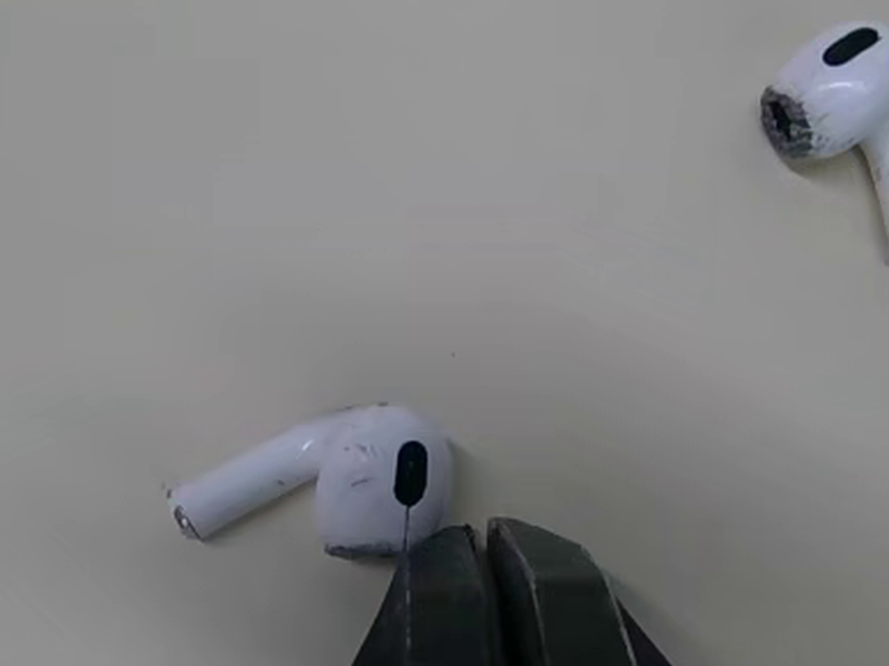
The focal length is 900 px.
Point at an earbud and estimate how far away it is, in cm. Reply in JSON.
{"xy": [377, 462], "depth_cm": 9.5}
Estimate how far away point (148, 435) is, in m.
0.11
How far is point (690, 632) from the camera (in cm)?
10.0
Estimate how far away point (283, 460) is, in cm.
9.9
